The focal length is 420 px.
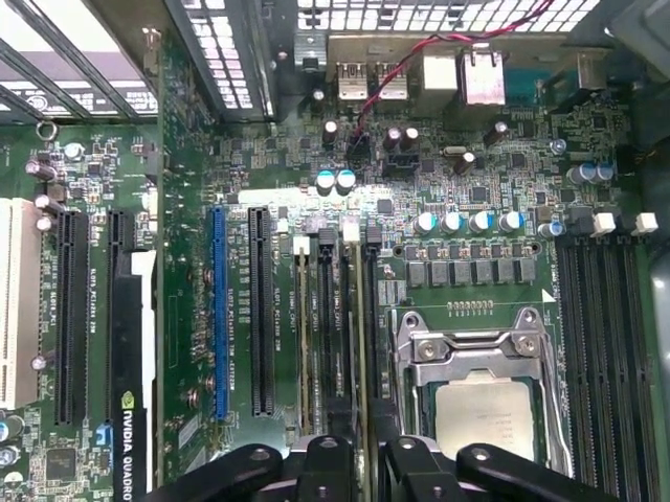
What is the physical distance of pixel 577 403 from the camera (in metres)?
0.19

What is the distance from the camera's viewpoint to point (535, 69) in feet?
0.62

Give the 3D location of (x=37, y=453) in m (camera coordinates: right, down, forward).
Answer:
(-0.126, 0.084, 0.175)

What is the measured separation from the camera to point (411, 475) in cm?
9.1

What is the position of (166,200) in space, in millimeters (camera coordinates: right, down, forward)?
(-48, -17, 120)

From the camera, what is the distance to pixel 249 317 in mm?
185

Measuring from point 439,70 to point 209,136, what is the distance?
10.1cm

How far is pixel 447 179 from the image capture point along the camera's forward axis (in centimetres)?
19.8

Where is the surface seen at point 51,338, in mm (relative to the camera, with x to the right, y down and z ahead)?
(-123, 35, 179)

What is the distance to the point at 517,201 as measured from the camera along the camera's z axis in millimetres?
199

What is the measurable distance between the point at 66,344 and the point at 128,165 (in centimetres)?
8.3

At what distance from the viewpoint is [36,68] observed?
147 mm

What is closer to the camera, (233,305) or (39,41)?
(39,41)

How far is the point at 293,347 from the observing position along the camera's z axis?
0.18 meters

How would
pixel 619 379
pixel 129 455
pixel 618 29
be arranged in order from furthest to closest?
pixel 619 379 > pixel 618 29 > pixel 129 455

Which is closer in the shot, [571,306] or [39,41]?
[39,41]

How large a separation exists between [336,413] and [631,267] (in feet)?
0.52

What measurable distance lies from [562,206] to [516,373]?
3.30 inches

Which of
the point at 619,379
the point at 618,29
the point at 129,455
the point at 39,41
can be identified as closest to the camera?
the point at 129,455

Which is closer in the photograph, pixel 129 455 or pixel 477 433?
pixel 129 455

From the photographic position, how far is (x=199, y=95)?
0.16 metres

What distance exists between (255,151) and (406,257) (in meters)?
0.09

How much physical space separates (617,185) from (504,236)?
6.5cm
